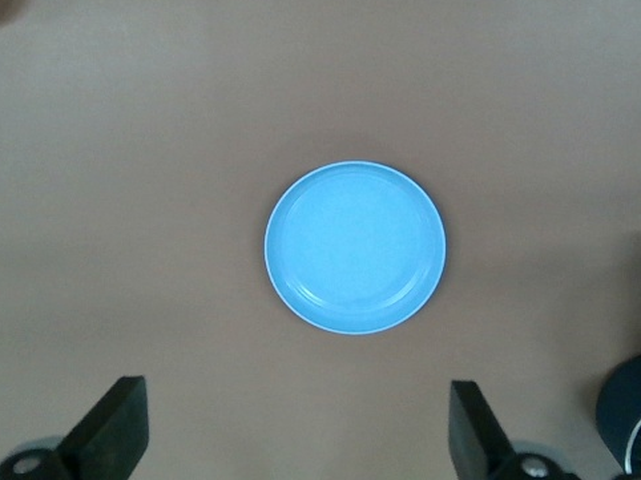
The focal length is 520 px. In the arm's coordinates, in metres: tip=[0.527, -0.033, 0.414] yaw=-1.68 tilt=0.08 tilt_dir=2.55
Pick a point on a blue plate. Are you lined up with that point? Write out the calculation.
Blue plate: pixel (355, 246)
Going straight down, the gripper lands at: (337, 189)
Offset right in the picture ≈ 0.019 m
Offset up in the picture ≈ -0.064 m
Picture right, in the arm's axes = (cos(yaw), sin(yaw)) = (cos(-1.68), sin(-1.68)) = (-0.109, -0.994)
Picture up, in the arm's axes = (-sin(yaw), cos(yaw)) = (0.994, -0.109)
Move = offset right · picture right + offset up · picture up = 0.019 · (-0.109, -0.994) + (-0.064) · (0.994, -0.109) = (-0.066, -0.012) m
New position = tip + move = (0.527, -0.033) + (-0.066, -0.012) = (0.461, -0.045) m
Length of the move = √((-0.066)² + (-0.012)²) = 0.067 m
Lined up (within 0.02 m)? 0.067 ≥ 0.02, so no
